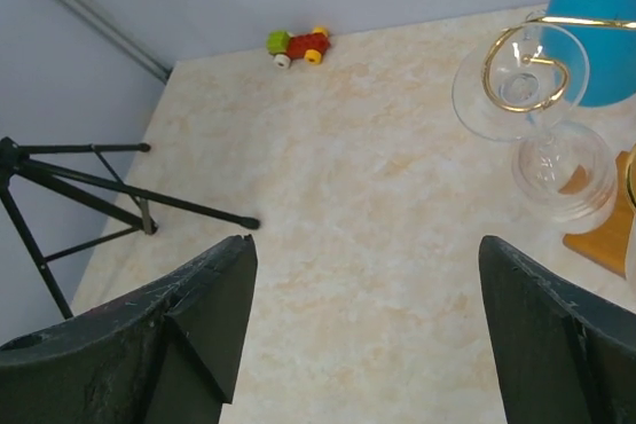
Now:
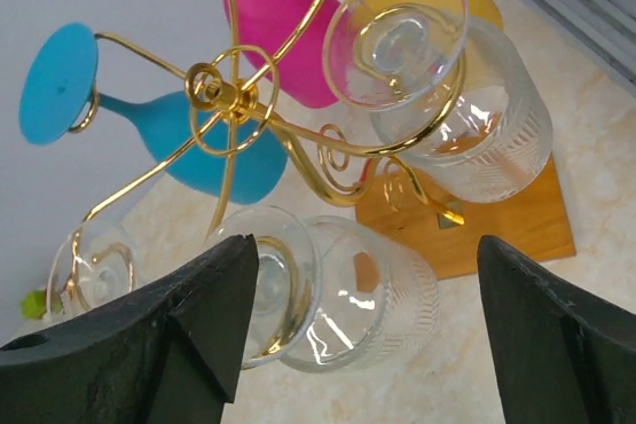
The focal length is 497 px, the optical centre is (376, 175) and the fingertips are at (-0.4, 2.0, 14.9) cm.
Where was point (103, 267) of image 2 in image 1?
[530, 71]
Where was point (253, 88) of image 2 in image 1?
out of view
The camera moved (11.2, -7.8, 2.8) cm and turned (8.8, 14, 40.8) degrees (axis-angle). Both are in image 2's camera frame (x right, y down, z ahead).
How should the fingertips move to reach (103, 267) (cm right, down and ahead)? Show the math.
Same point in image 1: (530, 71)
Lens distortion: small
Without the rotation = (530, 71) rotated by (-8.8, -14, -40.8) degrees = (338, 114)
Disparity in x = 338 − 103 = 235 px
Pixels from centre = 338 − 376 = -38 px
Depth = (focal length × move right − pixels from centre × move ahead) ÷ disparity = (497 × 11.2 − (-38) × 2.8) ÷ 235 = (5566.4 − (-106.4)) ÷ 235 = 5672.8 ÷ 235 = 24.1 cm
Right of the camera = (x − centre x) × depth ÷ focal length = (103 − 376) × 24.1 ÷ 497 = -13.2 cm
Down from the camera = (y − centre y) × depth ÷ focal length = (267 − 175) × 24.1 ÷ 497 = 4.5 cm
From the fingertips = (right, down, depth) − fingertips = (-13.2, 4.5, 24.1) − (-0.4, 2.0, 14.9) = (-12.8, 2.5, 9.2) cm
Between the fingers? no
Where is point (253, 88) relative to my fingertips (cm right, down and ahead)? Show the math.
Same point in image 1: out of view, so can't triangulate
Estimated depth ≈ 24.4 cm
Right of the camera = (x − centre x) × depth ÷ focal length = (253 − 376) × 24.4 ÷ 497 = -6.0 cm
Down from the camera = (y − centre y) × depth ÷ focal length = (88 − 175) × 24.4 ÷ 497 = -4.3 cm
From the fingertips = (right, down, depth) − fingertips = (-6.0, -4.3, 24.4) − (-0.4, 2.0, 14.9) = (-5.6, -6.3, 9.5) cm
Between the fingers? no
